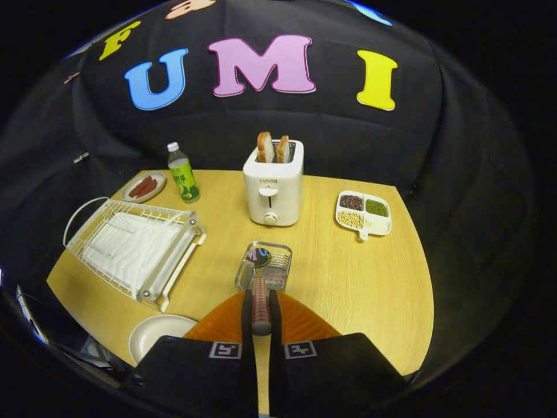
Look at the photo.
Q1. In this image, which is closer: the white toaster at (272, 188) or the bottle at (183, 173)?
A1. The white toaster

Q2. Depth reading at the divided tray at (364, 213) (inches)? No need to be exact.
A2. Approximately 18 inches

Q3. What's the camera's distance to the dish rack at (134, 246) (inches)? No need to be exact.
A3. Approximately 15 inches

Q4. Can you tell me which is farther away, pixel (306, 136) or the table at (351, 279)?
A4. Pixel (306, 136)

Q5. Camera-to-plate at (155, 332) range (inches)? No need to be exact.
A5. Approximately 9 inches

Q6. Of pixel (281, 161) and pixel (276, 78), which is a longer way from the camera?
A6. Pixel (276, 78)

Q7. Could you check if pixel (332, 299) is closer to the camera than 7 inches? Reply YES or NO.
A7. NO

